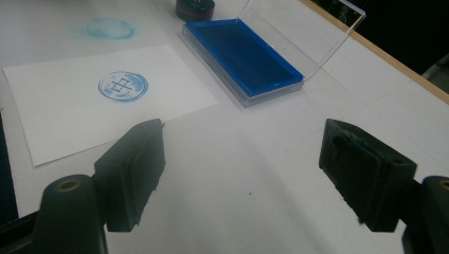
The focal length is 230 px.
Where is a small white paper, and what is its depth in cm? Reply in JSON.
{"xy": [73, 119], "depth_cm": 17.4}
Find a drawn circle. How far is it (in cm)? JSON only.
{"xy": [124, 86], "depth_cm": 20.8}
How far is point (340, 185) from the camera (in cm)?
8.5
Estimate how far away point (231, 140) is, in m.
0.198
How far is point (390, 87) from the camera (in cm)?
33.3
